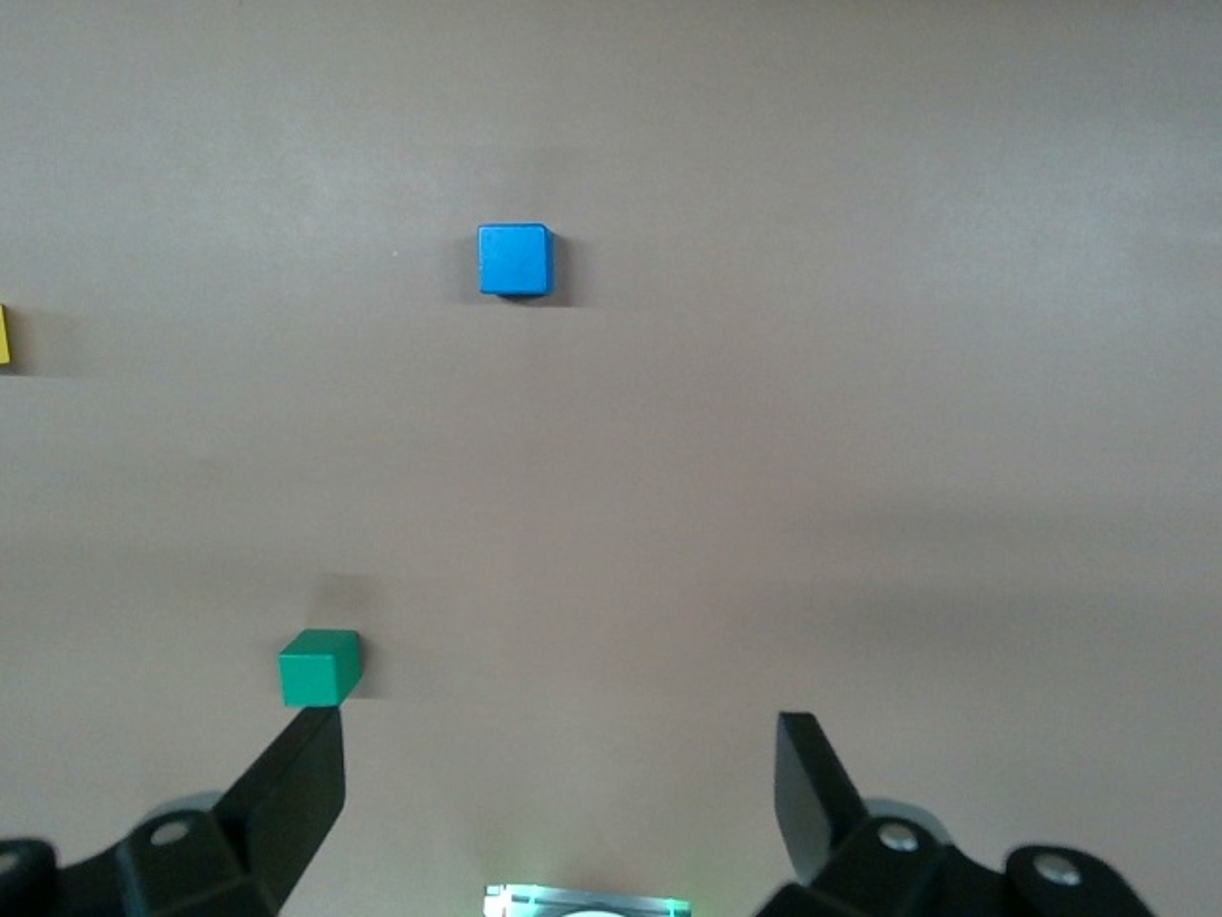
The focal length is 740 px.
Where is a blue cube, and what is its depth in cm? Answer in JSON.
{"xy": [512, 260], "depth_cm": 53.5}
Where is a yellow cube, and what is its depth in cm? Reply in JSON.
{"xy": [0, 337], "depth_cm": 60.9}
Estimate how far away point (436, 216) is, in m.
0.582
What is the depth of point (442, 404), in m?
0.614
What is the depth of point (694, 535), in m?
0.628
